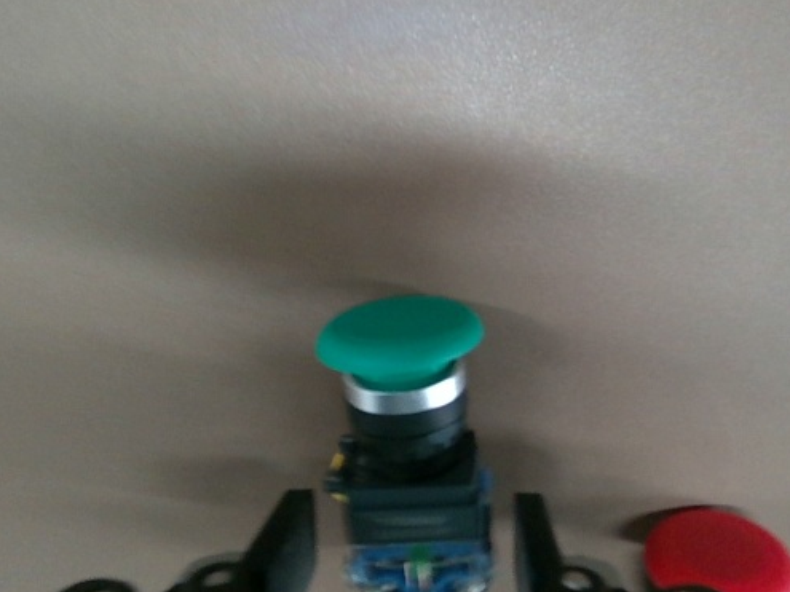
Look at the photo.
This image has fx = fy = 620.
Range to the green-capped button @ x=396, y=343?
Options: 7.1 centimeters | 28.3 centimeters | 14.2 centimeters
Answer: 14.2 centimeters
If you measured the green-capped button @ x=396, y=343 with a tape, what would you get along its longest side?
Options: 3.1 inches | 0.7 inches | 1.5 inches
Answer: 1.5 inches
